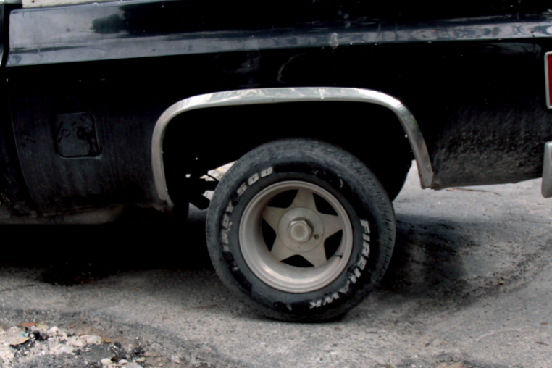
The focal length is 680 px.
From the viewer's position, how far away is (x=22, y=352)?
9.26 feet

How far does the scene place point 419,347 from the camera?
9.11 feet

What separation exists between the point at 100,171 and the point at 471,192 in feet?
10.7

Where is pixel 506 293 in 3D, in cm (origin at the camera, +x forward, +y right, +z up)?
(338, 116, -55)

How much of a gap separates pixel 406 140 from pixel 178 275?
1416 millimetres

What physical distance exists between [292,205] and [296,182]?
0.55 ft

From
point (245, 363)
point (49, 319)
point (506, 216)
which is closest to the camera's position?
point (245, 363)

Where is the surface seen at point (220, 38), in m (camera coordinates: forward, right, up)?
(2.96, -0.23, 0.62)

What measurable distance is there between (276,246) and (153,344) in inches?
28.2

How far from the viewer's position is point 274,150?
118 inches

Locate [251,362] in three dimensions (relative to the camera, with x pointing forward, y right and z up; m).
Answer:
(2.64, -0.10, -0.70)

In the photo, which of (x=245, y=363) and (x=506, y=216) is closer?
(x=245, y=363)

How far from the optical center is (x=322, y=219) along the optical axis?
122 inches

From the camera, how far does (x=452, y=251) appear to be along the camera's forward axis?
3.99 m

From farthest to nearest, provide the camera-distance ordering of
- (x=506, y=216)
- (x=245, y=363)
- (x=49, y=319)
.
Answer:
(x=506, y=216)
(x=49, y=319)
(x=245, y=363)

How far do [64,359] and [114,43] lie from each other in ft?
4.43

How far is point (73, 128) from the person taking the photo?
309cm

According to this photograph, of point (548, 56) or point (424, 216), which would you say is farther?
point (424, 216)

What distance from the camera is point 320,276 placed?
303 centimetres

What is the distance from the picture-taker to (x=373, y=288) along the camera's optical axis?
9.67ft

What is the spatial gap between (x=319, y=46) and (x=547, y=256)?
1.98m

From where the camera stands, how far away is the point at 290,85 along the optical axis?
294cm

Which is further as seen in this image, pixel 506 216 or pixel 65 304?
pixel 506 216
